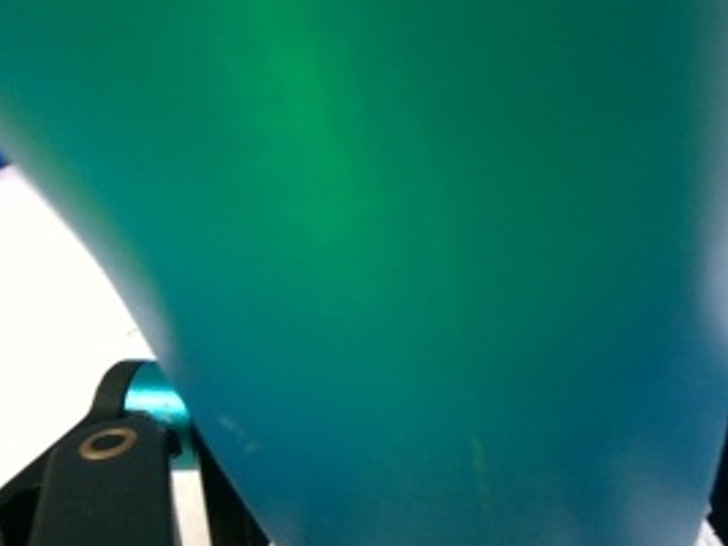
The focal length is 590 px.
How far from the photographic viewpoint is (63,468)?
6.4 cm

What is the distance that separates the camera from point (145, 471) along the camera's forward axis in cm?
6.3

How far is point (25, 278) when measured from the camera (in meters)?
0.273

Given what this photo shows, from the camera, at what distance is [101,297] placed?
25.1 cm

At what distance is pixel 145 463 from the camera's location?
6.4 centimetres

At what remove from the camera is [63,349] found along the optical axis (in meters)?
0.235

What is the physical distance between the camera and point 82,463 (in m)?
0.064
